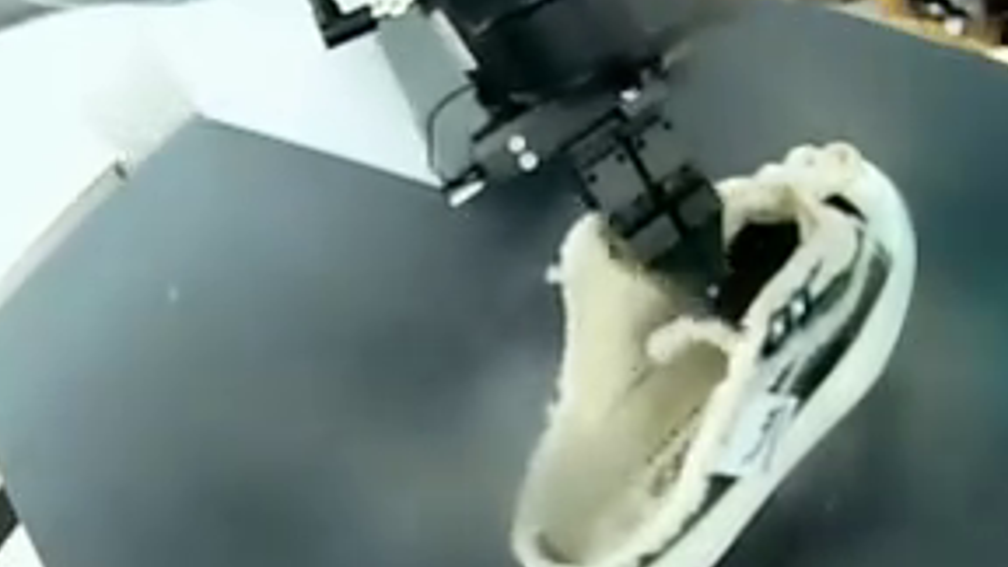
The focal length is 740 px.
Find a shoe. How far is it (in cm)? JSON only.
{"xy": [719, 411], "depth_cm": 26.2}
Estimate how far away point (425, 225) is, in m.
0.480
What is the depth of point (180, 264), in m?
0.548
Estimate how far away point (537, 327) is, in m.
0.402
